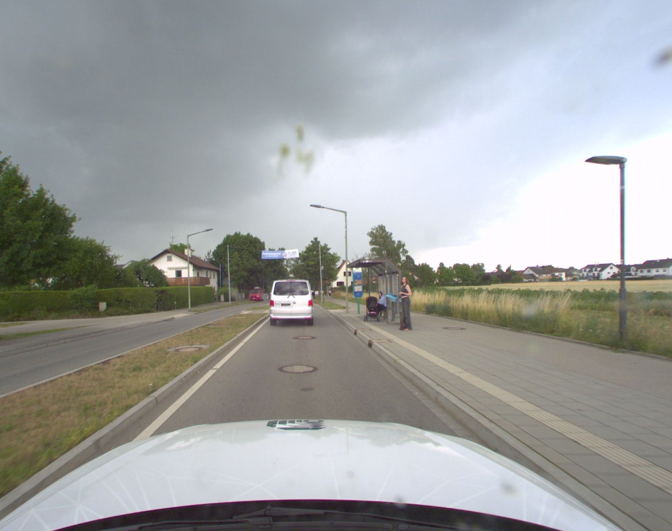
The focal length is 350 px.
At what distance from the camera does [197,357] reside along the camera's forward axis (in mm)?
6971

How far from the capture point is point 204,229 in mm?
27311

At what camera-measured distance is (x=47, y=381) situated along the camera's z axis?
17.0 feet

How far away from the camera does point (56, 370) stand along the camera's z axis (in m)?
6.51

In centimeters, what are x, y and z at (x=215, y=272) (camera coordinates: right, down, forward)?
(-2288, 129, 6332)

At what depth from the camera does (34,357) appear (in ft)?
27.0

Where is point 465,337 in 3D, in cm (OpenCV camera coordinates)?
(350, 201, 1017)

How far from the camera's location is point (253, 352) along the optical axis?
8.29 m

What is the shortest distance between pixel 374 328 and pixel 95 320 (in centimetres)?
1754

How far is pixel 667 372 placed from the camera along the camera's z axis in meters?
6.19

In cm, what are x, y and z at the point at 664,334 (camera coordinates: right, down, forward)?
(670, 144, 815)

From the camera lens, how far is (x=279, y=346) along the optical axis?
9.25 meters

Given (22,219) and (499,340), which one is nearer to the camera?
(499,340)

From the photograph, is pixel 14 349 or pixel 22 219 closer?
pixel 14 349

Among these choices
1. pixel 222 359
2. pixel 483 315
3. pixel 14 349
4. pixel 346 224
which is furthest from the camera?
pixel 346 224

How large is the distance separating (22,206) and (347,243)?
15605 millimetres

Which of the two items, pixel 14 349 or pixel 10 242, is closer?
pixel 14 349

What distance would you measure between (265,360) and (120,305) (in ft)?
77.1

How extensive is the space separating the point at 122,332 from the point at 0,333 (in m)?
5.36

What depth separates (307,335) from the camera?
1158cm

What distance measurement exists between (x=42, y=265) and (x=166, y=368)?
10.5 meters

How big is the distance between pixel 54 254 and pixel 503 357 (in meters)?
15.0

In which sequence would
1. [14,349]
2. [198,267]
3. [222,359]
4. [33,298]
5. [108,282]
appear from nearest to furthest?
[222,359]
[14,349]
[33,298]
[108,282]
[198,267]
